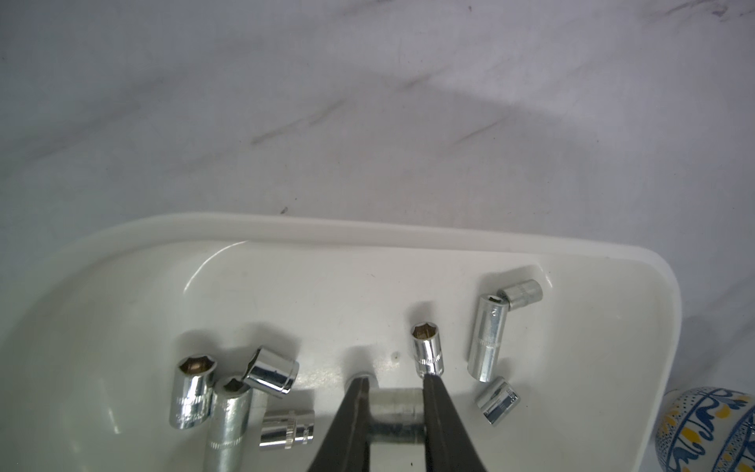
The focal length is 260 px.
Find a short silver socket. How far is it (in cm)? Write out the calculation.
Location: (271, 374)
Edges: (248, 363), (293, 382)
Size in pixels = √((293 - 248)² + (382 - 363)²) = 49 px
Physical size ≈ 2.3 cm
Distance = focal length × physical size / size in pixels = 260 × 2.3 / 49 = 12.2 cm
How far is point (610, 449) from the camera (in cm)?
14.7
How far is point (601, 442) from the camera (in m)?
0.15
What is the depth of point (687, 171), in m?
0.20
